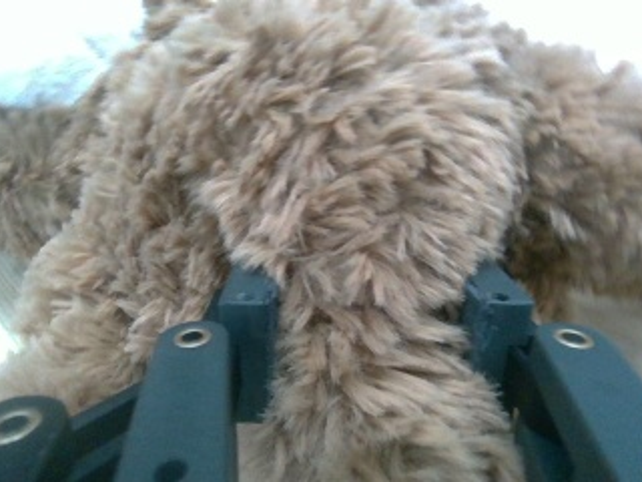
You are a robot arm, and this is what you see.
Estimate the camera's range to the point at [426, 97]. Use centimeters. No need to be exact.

About 8 centimeters.

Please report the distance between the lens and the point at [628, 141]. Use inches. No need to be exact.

Its depth is about 3 inches.

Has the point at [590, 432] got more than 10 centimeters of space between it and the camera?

no

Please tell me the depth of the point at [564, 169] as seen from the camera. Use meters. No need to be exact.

0.09 meters.

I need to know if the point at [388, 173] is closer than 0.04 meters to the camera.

no

